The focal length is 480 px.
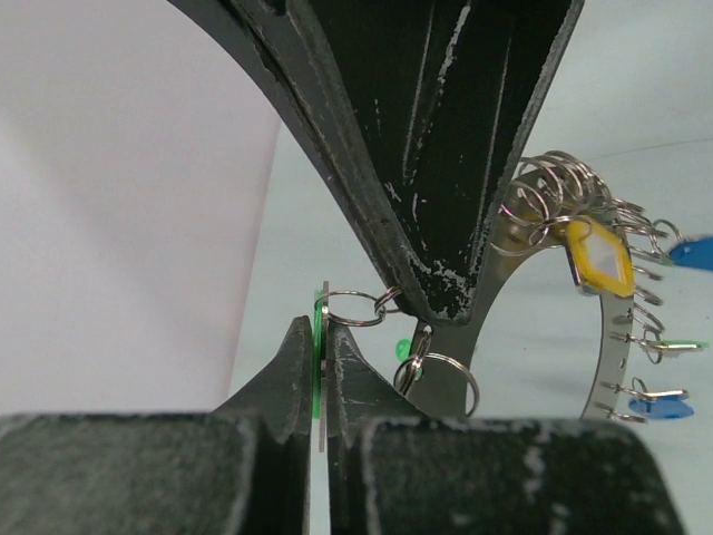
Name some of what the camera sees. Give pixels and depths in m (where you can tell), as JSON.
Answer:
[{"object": "green tag", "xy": [316, 336], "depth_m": 0.125}, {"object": "split ring", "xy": [355, 309]}, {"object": "yellow tag", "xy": [602, 256]}, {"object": "keyring", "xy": [445, 358]}]

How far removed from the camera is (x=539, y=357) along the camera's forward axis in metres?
0.390

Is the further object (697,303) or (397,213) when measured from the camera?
(697,303)

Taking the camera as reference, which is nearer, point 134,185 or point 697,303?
point 697,303

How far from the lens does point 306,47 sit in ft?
0.284

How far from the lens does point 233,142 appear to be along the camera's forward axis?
74.1 cm

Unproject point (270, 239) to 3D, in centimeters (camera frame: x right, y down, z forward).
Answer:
(-13.4, -4.4, 73.3)

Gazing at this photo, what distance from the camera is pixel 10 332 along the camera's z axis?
0.544 metres

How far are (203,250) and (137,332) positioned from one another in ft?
0.496

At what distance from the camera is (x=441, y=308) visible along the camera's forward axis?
0.112 m

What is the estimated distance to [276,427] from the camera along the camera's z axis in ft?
0.224

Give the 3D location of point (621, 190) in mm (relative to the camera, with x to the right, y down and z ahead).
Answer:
(201, -59, 375)

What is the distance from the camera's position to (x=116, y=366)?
624 mm

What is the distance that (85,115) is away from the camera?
0.599 meters

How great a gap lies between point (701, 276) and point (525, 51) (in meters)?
0.295

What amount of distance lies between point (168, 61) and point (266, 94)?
66.5 cm

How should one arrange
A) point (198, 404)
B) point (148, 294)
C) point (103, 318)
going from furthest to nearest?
point (198, 404)
point (148, 294)
point (103, 318)

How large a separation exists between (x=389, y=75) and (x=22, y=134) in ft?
2.053
